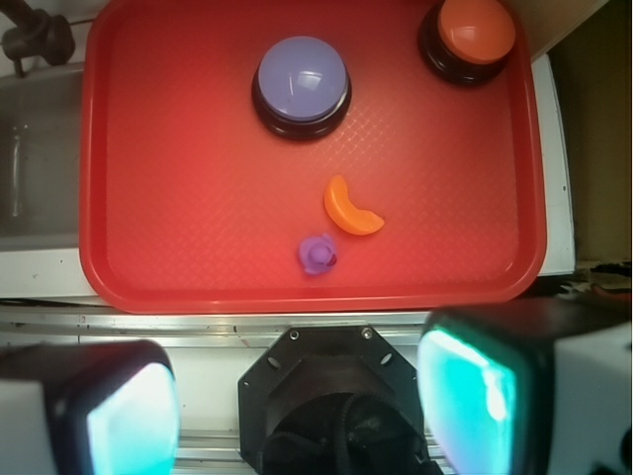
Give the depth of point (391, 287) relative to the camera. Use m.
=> 0.291 m.
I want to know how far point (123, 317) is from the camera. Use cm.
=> 29.9 cm.
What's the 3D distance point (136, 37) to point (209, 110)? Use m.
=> 0.107 m.
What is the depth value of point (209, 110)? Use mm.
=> 299 mm.
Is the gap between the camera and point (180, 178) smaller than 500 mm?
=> Yes.
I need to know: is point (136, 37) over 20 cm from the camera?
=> Yes.
